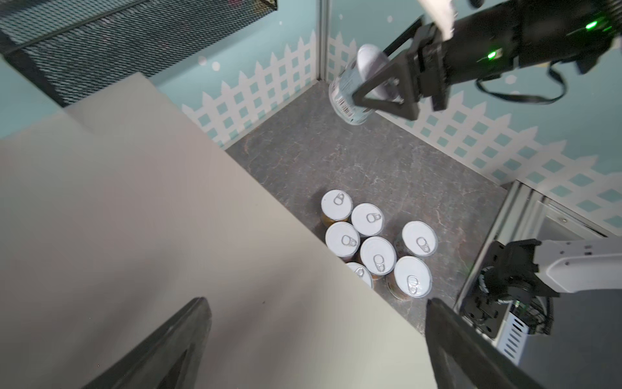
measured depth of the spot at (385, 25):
611 mm
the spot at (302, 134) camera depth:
712 mm
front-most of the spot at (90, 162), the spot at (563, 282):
the spot at (90, 162)
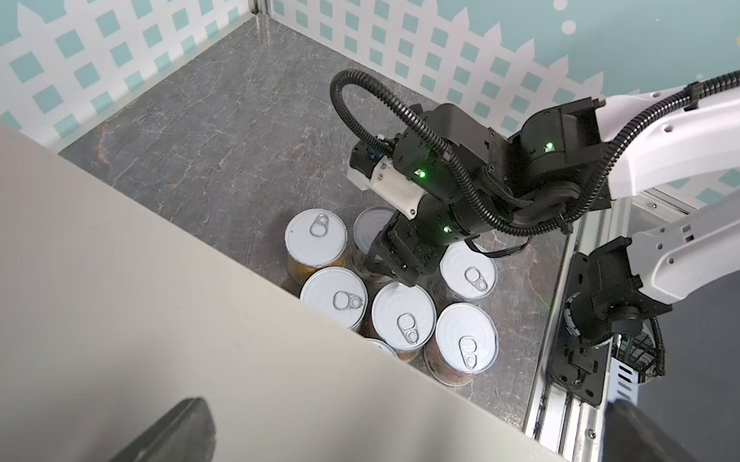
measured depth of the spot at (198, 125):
634 mm
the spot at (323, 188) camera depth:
603 mm
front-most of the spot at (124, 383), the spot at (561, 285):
the spot at (124, 383)
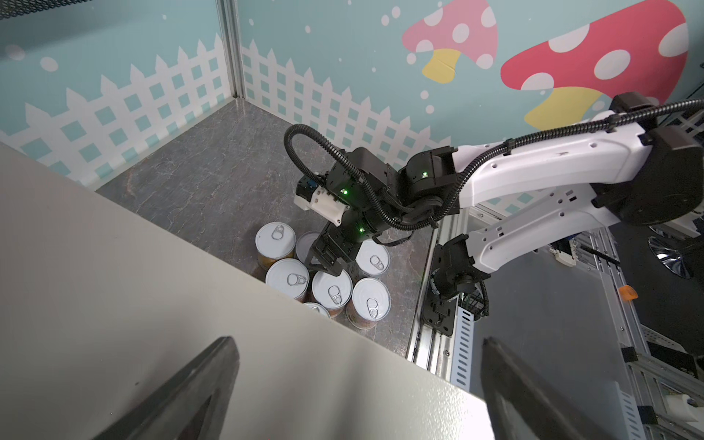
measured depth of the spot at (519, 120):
570 mm
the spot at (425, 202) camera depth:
307 mm
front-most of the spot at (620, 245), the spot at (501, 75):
the spot at (501, 75)
